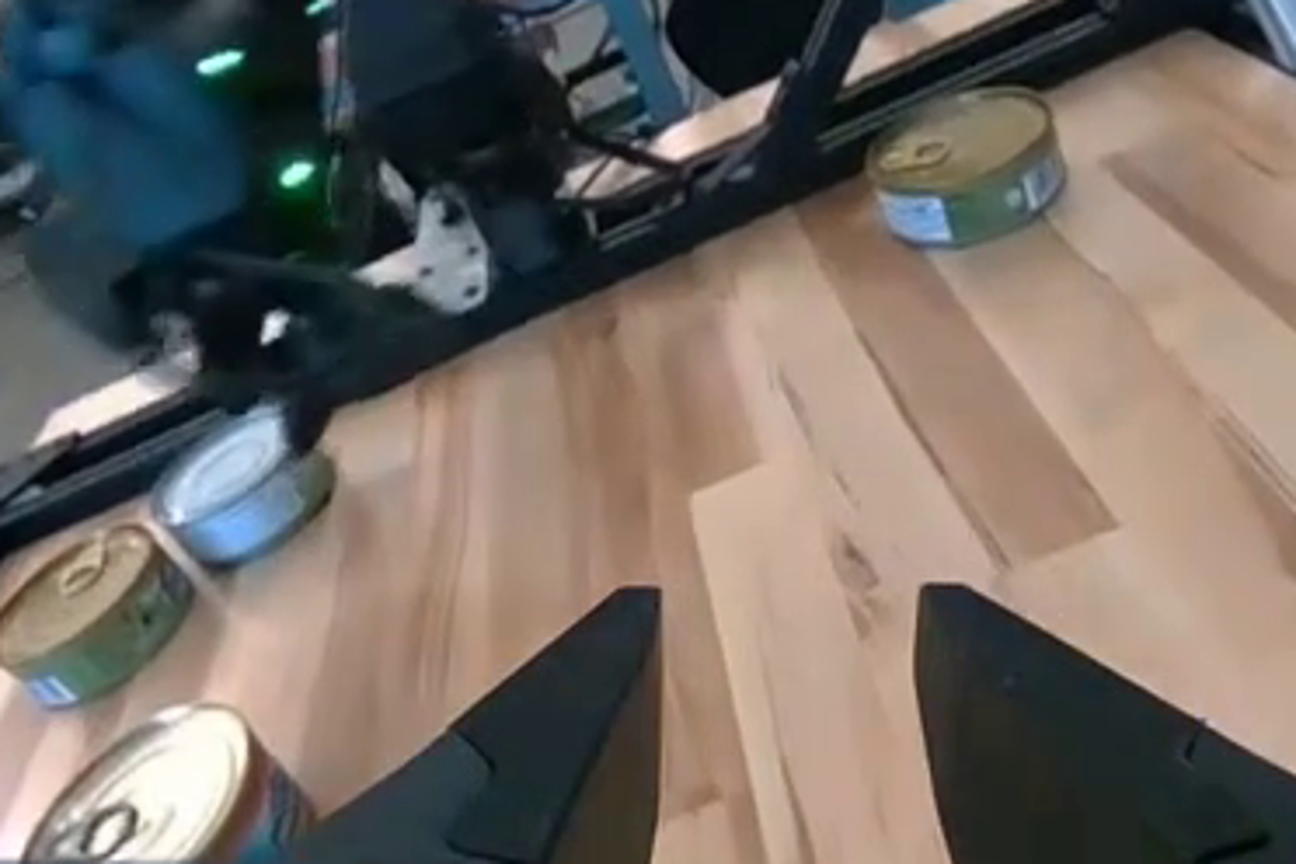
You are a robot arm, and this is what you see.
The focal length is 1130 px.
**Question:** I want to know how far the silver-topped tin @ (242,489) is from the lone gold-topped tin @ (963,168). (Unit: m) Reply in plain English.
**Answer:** The direct distance between the silver-topped tin @ (242,489) and the lone gold-topped tin @ (963,168) works out to 0.362 m.

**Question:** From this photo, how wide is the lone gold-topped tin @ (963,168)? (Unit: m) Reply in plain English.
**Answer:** The lone gold-topped tin @ (963,168) is roughly 0.083 m across.

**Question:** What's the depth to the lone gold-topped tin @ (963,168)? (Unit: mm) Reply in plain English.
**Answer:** The camera is separated from the lone gold-topped tin @ (963,168) by 496 mm.

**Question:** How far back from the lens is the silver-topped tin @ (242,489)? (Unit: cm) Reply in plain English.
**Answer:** The camera is separated from the silver-topped tin @ (242,489) by 53.0 cm.

